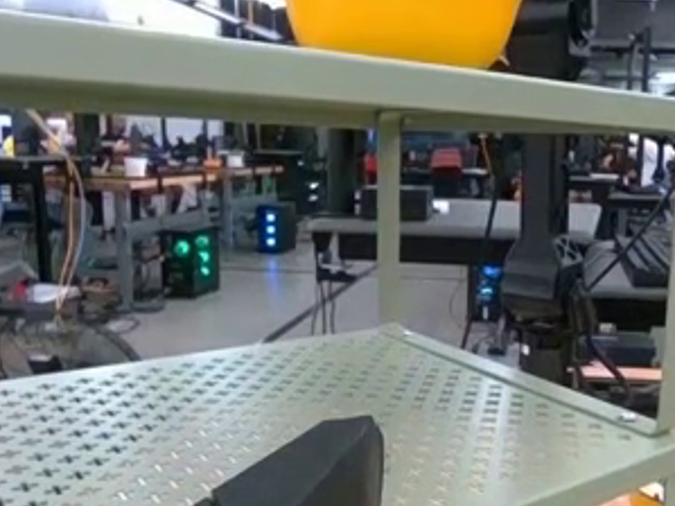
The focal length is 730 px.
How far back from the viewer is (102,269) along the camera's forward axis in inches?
159.97

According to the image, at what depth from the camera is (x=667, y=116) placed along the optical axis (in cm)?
25.6

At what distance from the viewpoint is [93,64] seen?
0.184 m

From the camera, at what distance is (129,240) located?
156.27 inches

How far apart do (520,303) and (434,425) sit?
17.62 inches

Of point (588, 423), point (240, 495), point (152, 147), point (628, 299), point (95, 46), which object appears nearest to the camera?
point (240, 495)

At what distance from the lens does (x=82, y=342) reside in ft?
11.714

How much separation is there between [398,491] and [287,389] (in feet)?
0.354

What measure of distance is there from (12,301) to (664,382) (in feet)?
14.250

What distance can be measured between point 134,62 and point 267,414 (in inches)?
6.93

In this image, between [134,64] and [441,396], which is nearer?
[134,64]

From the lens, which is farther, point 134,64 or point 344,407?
point 344,407

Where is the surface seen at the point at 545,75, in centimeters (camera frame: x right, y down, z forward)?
(19.7, -16.8, 67.9)

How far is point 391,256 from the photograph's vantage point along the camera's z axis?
450 mm

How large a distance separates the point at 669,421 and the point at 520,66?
485mm

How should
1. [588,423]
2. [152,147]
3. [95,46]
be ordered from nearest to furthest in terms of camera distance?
[95,46], [588,423], [152,147]

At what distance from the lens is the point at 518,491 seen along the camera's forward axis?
24.5cm

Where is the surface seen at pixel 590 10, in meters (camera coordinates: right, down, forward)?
(0.237, -0.228, 0.665)

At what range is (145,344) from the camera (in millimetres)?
3304

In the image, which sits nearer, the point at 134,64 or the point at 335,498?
the point at 335,498

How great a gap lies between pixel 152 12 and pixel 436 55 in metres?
4.695

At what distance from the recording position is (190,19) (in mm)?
4716

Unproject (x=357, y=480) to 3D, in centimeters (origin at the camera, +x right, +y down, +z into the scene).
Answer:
(0.3, 2.8, 9.1)
